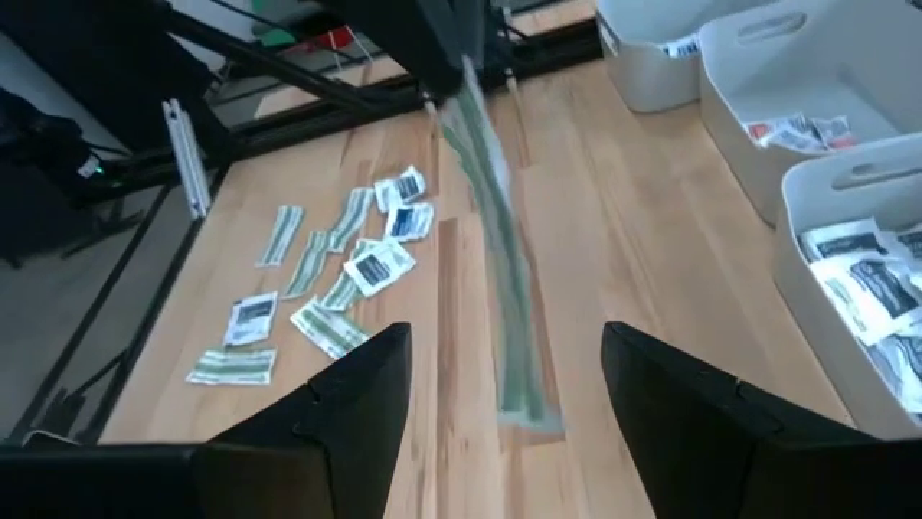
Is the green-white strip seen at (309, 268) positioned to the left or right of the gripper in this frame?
Left.

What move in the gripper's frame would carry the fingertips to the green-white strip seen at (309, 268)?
Left 17.3 cm, down 12.0 cm, forward 34.0 cm.

